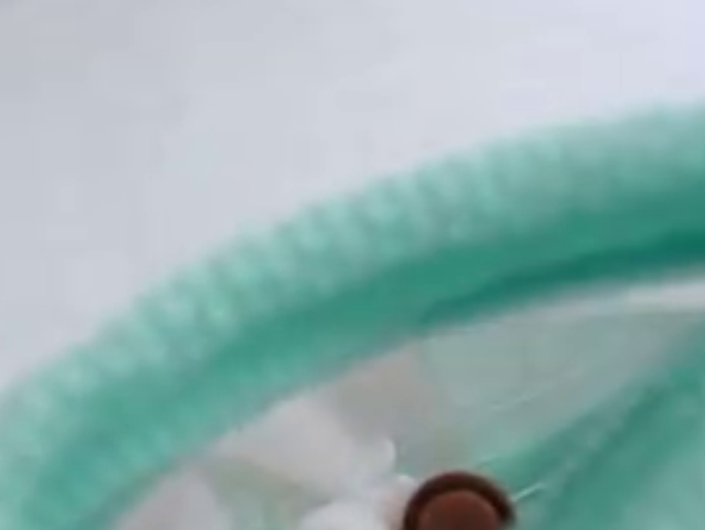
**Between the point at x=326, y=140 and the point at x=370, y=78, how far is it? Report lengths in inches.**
About 1.3in.

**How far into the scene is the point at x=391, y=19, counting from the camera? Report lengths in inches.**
About 16.7in.

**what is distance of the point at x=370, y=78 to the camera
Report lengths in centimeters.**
About 40.0cm.

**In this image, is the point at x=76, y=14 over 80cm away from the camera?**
No.

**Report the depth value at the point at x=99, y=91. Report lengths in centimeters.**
About 38.6cm.

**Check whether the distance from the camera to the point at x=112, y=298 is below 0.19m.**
No.

